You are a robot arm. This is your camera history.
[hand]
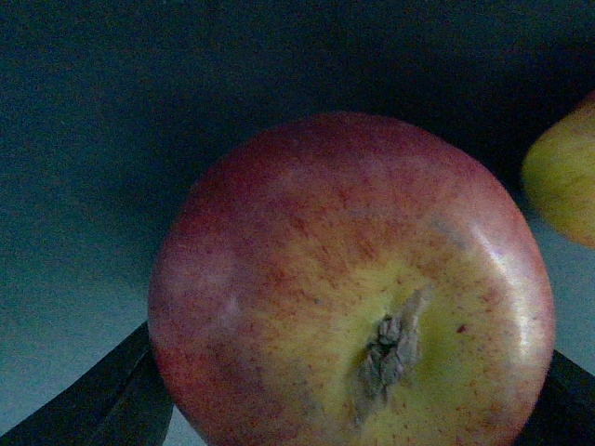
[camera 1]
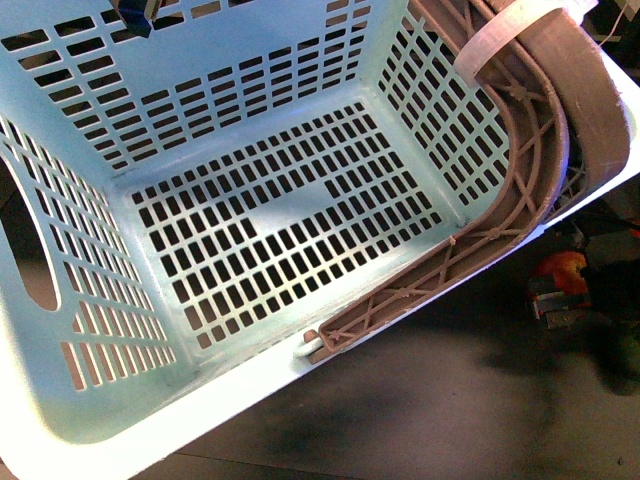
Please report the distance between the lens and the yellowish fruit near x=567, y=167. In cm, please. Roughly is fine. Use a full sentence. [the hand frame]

The image puts the yellowish fruit near x=567, y=167 at a depth of 10 cm.

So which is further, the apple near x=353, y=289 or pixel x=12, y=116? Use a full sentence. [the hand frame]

Of the apple near x=353, y=289 and pixel x=12, y=116, the camera is farther from pixel x=12, y=116.

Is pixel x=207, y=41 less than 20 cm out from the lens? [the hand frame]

Yes.

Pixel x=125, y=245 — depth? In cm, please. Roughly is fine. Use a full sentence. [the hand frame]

Measured from the camera, pixel x=125, y=245 is 12 cm away.

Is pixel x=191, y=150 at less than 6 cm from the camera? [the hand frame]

No.

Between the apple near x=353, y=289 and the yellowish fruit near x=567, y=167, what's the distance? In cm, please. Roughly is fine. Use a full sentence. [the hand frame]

The distance separating the apple near x=353, y=289 and the yellowish fruit near x=567, y=167 is roughly 8 cm.

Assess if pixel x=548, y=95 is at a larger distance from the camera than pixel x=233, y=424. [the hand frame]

Yes.

